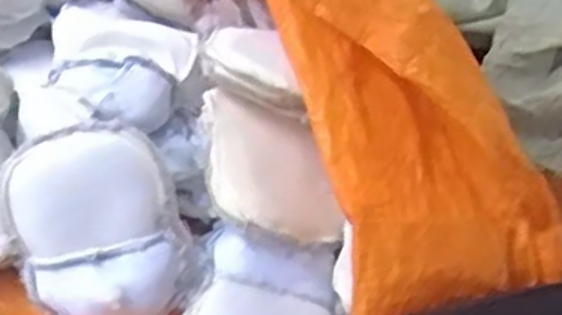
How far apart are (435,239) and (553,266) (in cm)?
13.3

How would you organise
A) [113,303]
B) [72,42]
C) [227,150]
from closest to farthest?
[113,303]
[227,150]
[72,42]

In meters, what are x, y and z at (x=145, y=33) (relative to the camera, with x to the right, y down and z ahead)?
(-0.139, -0.126, 0.884)

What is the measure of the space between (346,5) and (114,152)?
25.5cm

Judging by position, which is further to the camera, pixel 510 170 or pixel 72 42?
pixel 72 42

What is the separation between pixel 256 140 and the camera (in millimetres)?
803

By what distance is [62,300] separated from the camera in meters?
0.74

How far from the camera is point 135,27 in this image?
89.0 centimetres

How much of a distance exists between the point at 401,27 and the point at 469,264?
0.711ft

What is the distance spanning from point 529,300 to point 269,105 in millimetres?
282

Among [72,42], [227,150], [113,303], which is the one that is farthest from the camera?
[72,42]

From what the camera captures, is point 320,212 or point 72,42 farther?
point 72,42

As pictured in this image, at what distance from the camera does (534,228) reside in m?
0.81

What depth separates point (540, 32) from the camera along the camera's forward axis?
1076mm

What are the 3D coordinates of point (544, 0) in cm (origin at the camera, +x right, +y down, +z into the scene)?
(34.2, -20.4, 115.7)

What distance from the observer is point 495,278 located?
76.5cm

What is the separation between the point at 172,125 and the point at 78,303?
8.79 inches

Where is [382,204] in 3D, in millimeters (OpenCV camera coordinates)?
(85, 40, 740)

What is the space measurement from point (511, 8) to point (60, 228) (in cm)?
73.8

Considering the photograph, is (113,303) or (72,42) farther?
(72,42)

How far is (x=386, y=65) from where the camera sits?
80.9 cm

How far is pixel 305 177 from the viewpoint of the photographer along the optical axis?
31.55 inches

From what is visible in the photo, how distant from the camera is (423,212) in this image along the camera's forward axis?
762 mm
